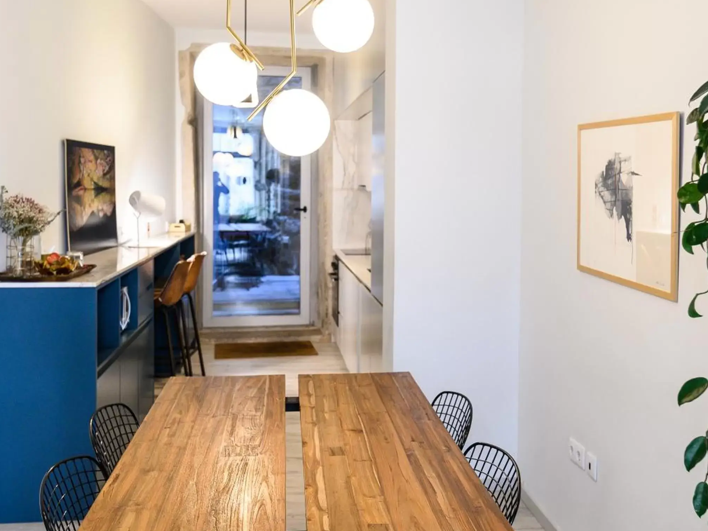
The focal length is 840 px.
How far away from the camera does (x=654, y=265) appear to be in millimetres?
2656

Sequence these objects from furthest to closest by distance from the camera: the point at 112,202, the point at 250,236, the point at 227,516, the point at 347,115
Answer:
the point at 250,236 → the point at 347,115 → the point at 112,202 → the point at 227,516

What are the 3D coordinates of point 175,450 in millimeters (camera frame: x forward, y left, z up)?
(2483, 521, -539)

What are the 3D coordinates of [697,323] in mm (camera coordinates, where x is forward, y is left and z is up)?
(2391, -994, -167)

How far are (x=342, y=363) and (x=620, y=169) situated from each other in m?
4.24

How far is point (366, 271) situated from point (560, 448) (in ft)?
7.91

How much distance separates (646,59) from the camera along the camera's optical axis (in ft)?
8.83

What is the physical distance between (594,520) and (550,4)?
6.98 feet

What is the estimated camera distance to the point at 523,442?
3991 millimetres

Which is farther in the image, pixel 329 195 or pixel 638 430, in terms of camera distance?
pixel 329 195

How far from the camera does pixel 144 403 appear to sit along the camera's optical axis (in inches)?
201

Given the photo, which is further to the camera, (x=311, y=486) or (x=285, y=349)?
(x=285, y=349)

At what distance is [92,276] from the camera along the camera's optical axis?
3985 mm

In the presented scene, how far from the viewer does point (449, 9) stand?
3848 millimetres

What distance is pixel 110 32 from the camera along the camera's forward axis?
5495 millimetres

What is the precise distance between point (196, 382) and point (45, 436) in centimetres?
90

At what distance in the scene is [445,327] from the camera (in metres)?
3.98

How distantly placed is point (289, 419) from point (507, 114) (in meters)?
2.53

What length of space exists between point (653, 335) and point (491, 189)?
1.44 meters

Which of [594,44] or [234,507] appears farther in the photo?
[594,44]

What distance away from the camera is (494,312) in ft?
13.1

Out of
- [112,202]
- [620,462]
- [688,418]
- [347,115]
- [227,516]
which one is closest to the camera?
[227,516]

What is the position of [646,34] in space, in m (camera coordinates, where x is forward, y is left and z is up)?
(2.69, -0.95, 0.76)
